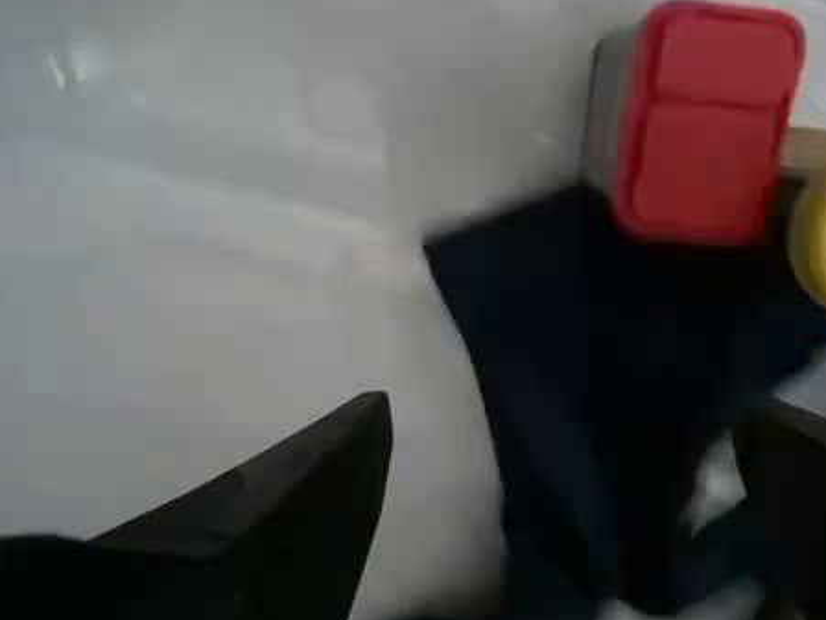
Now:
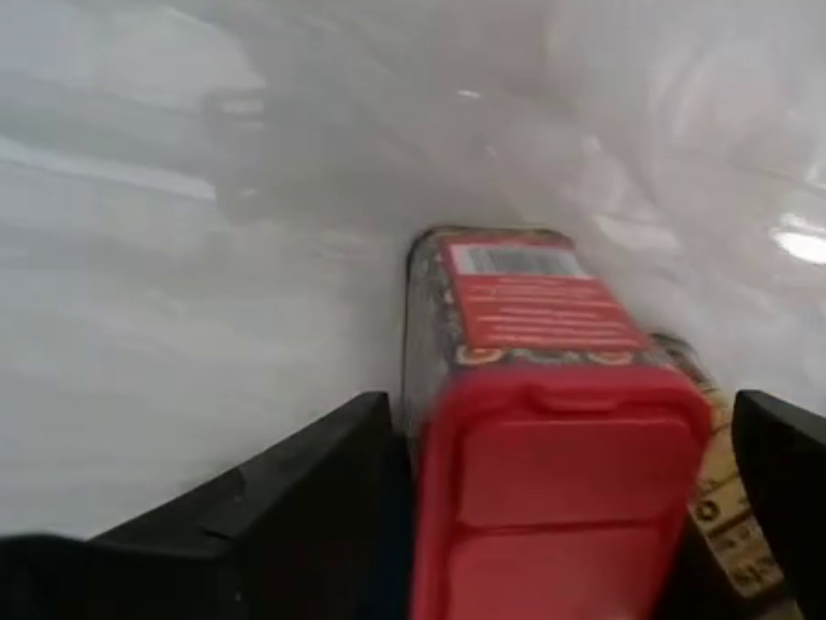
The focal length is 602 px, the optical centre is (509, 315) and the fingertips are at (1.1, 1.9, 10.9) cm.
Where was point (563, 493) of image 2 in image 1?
[716, 74]
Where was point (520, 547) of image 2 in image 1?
[689, 116]
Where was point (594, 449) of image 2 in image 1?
[736, 43]
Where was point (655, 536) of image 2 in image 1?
[771, 122]
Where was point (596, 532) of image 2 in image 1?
[735, 110]
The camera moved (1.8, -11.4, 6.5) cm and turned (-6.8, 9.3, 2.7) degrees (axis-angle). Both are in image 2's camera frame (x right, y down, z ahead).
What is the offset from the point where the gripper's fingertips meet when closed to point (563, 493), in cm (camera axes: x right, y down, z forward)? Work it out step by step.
In image 1: (716, 74)
Lens distortion: small
Corrected for the turn = (716, 74) rotated by (6.8, -9.3, -2.7) degrees = (607, -9)
Parallax in y = -9 - 493 = -502 px
Pixels from centre = -9 - 315 = -324 px
Depth = (focal length * move down - pixels from centre * move ahead) / parallax = (602 * (-11.4) - (-324) * 6.5) / (-502) = (-6862.8 - (-2106)) / (-502) = -4756.8 / (-502) = 9.5 cm
Right of the camera = (x - centre x) * depth / focal length = (563 - 509) * 9.5 / 602 = 0.9 cm
Down from the camera = (y - centre y) * depth / focal length = (493 - 315) * 9.5 / 602 = 2.8 cm
Offset = (right, down, depth) - fingertips = (0.9, 2.8, 9.5) - (1.1, 1.9, 10.9) = (-0.2, 0.9, -1.4) cm
Is that point where the fingertips would close? yes
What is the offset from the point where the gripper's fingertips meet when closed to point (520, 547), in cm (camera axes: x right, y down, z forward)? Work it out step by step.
In image 1: (689, 116)
Lens distortion: small
Corrected for the turn = (689, 116) rotated by (6.8, -9.3, -2.7) degrees = (581, 35)
Parallax in y = 35 - 547 = -512 px
Pixels from centre = 35 - 315 = -280 px
Depth = (focal length * move down - pixels from centre * move ahead) / parallax = (602 * (-11.4) - (-280) * 6.5) / (-512) = (-6862.8 - (-1820)) / (-512) = -5042.8 / (-512) = 9.8 cm
Right of the camera = (x - centre x) * depth / focal length = (520 - 509) * 9.8 / 602 = 0.2 cm
Down from the camera = (y - centre y) * depth / focal length = (547 - 315) * 9.8 / 602 = 3.8 cm
Offset = (right, down, depth) - fingertips = (0.2, 3.8, 9.8) - (1.1, 1.9, 10.9) = (-0.9, 1.9, -1.1) cm
Is that point where the fingertips would close? maybe
